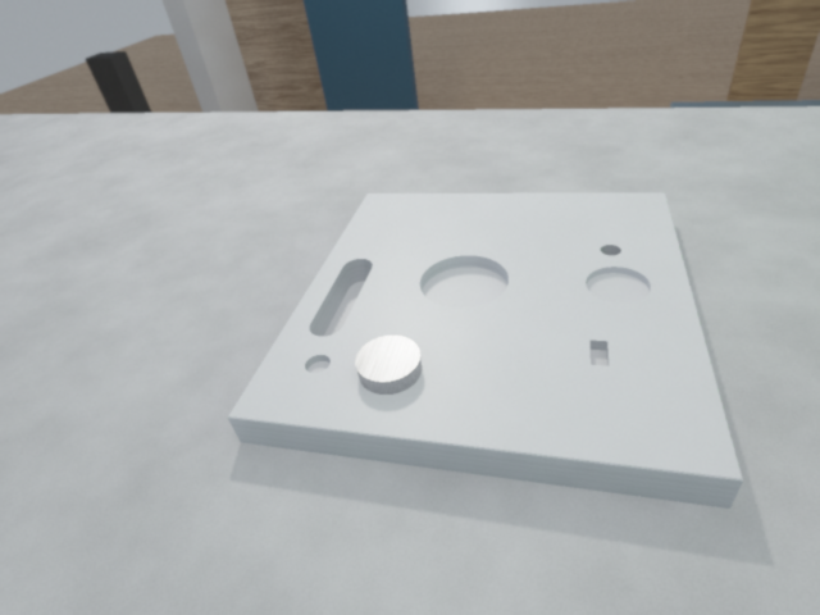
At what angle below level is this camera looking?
38°
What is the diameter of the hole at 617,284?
0.03 metres
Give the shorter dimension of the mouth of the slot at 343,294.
0.02 metres
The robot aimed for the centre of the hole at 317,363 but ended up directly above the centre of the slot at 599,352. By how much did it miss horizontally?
0.13 metres
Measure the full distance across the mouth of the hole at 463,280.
0.05 metres
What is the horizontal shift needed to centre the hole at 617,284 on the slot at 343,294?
0.15 metres
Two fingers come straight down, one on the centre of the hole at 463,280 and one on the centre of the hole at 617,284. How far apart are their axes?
0.08 metres
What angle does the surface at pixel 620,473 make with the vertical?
0°
